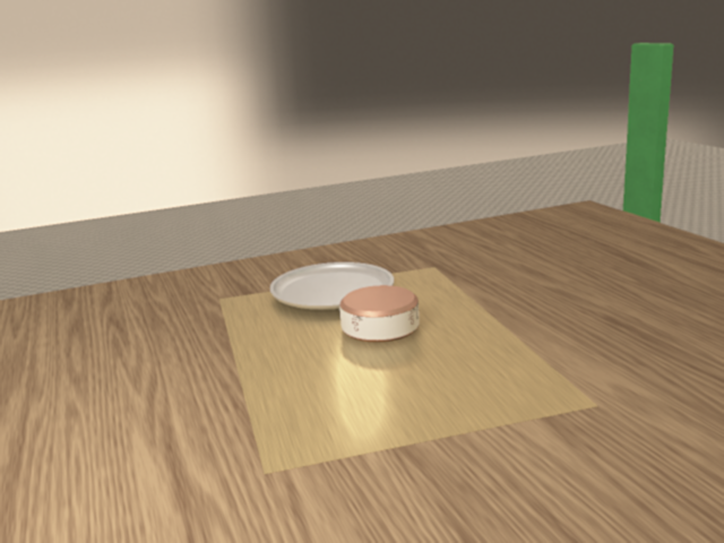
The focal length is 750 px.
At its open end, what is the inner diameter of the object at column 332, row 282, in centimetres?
14.6 centimetres.
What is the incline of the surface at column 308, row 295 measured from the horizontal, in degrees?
0 degrees.
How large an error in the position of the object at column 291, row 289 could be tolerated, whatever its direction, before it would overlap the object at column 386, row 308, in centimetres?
1.4 centimetres.
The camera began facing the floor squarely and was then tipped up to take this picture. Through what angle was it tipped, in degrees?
71 degrees.
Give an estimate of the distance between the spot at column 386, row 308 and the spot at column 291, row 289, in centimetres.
20.1 centimetres.
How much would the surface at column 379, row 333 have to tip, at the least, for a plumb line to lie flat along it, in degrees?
0 degrees.
